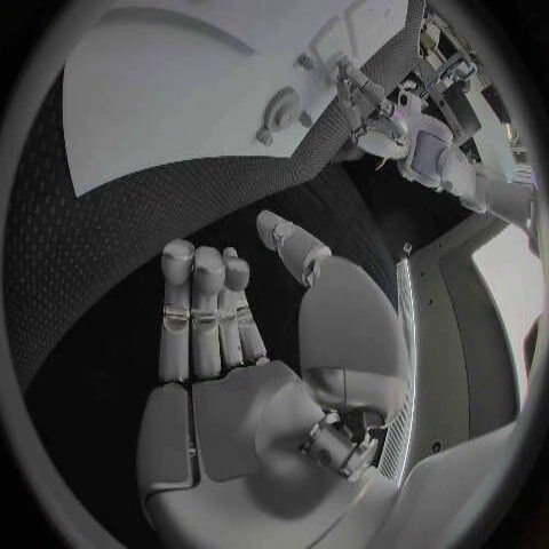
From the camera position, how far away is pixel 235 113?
0.449 feet

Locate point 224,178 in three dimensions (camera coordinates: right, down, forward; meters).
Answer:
(-0.074, -0.126, 0.230)

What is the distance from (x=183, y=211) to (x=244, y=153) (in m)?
0.118

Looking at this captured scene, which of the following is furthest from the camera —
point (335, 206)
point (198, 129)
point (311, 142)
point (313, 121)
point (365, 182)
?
point (365, 182)

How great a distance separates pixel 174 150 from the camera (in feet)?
0.388

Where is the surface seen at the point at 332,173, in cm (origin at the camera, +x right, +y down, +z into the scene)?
(84.2, -109.2, 181.5)

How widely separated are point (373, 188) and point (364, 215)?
513 mm

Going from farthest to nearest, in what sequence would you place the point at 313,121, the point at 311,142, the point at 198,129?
the point at 311,142 → the point at 313,121 → the point at 198,129

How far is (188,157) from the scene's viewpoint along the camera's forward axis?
139 mm

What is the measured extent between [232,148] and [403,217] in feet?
11.127

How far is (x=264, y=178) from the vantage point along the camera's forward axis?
342 millimetres

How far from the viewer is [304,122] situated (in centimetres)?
21.9

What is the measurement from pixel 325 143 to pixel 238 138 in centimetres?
38.5

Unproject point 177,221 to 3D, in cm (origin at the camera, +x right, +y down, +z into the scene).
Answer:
(-14.7, -6.8, 21.5)

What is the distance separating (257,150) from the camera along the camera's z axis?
0.229 metres

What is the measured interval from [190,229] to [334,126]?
0.447 m

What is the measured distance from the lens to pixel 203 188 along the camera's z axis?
20.6cm

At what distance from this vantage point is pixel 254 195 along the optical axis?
374 millimetres

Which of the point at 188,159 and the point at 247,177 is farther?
the point at 247,177

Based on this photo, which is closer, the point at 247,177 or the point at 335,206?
the point at 247,177

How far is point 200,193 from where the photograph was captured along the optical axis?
0.693 ft

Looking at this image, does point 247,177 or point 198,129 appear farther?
point 247,177

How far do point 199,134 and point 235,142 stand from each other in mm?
62
